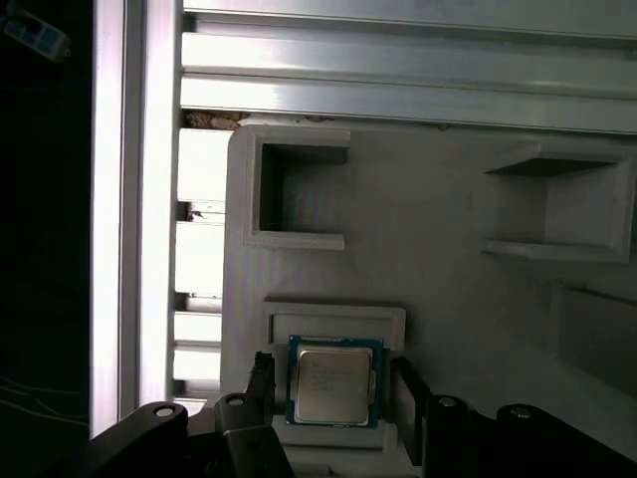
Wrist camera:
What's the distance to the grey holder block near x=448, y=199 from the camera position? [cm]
Around 16.5 cm.
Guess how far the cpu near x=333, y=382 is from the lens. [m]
0.156 m, roughly.
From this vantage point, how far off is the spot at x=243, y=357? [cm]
16.9 cm or so.
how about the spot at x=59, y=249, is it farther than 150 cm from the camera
no
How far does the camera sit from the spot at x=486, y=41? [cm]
Depth: 16.8 cm.
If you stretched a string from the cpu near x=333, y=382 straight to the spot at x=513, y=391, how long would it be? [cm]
I'd say 8.2 cm.
